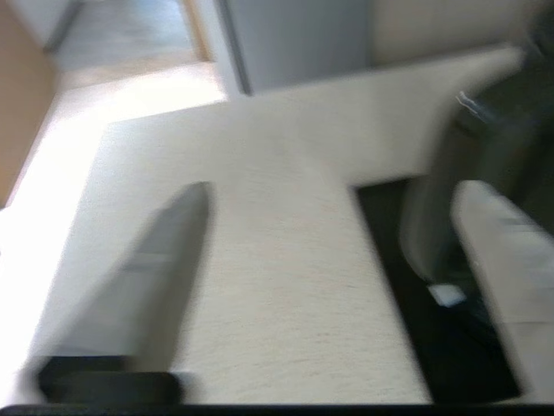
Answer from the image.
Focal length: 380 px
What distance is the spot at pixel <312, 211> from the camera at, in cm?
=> ~46.1 cm
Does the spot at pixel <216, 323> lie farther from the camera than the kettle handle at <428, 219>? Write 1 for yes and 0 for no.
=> 1
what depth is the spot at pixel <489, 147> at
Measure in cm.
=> ~17.1 cm
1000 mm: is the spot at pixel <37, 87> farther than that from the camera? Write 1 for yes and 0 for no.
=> 1
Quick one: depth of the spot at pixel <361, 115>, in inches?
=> ~22.0 in
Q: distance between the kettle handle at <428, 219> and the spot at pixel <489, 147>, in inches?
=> ~2.6 in
